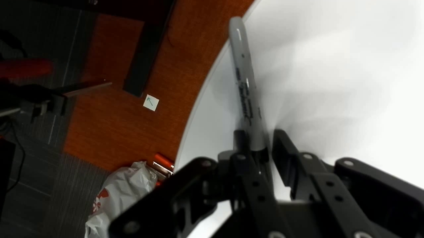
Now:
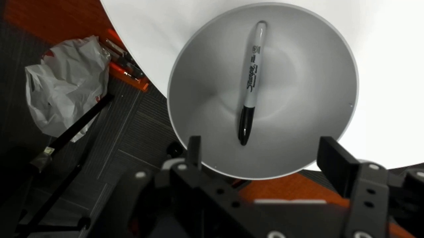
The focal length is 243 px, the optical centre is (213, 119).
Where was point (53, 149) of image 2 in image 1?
out of view
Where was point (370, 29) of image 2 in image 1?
out of view
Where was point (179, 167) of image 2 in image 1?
on the gripper
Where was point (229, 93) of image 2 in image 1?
out of view
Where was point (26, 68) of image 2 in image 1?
[86, 222]
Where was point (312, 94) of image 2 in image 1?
out of view
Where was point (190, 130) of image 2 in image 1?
out of view
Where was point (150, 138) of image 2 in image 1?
out of view
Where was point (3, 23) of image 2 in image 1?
[62, 154]
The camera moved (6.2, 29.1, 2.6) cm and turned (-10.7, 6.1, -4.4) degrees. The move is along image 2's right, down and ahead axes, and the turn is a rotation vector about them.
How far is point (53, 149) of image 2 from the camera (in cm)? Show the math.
Match in image 1: out of view, so can't triangulate
Estimated depth ~ 69.4 cm
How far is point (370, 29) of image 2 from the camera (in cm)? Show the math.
Match in image 1: out of view, so can't triangulate
Estimated depth ~ 25.0 cm
